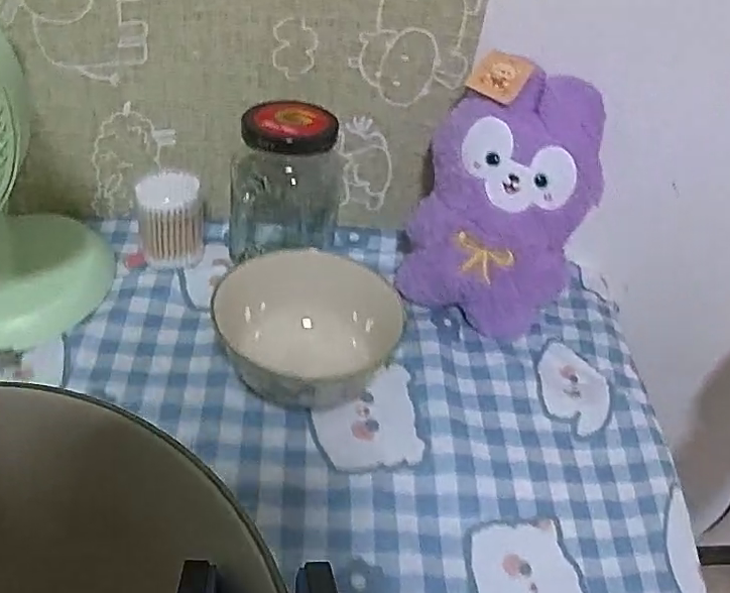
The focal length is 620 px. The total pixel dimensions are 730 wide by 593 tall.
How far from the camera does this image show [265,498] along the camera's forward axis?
36.6 centimetres

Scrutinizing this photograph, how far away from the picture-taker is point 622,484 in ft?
1.378

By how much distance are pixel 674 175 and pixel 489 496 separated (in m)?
0.382

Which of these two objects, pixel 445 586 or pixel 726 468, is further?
pixel 726 468

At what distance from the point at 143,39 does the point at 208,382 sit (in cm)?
28.5

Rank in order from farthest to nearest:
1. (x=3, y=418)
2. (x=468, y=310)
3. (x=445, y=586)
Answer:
(x=468, y=310) → (x=445, y=586) → (x=3, y=418)

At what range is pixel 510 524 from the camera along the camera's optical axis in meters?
0.381

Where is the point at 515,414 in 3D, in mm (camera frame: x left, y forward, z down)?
(-115, 454, 85)

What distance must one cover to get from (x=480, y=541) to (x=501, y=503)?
0.111 ft

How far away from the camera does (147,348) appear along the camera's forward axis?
446mm

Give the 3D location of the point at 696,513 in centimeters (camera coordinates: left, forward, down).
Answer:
(-44.9, 70.1, 25.4)

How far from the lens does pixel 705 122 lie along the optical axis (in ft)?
1.711

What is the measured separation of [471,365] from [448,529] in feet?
0.490

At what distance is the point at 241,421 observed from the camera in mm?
408

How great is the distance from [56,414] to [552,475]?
0.372 meters

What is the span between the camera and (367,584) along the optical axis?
0.334 meters

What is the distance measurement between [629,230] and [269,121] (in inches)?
14.96

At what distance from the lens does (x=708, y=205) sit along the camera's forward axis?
1.909ft

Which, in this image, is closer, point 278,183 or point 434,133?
point 278,183

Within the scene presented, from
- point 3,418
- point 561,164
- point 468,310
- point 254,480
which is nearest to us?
point 3,418

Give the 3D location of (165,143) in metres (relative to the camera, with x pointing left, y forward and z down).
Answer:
(0.169, 0.521, -0.141)

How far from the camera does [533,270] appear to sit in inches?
18.78

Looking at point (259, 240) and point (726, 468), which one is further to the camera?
point (726, 468)
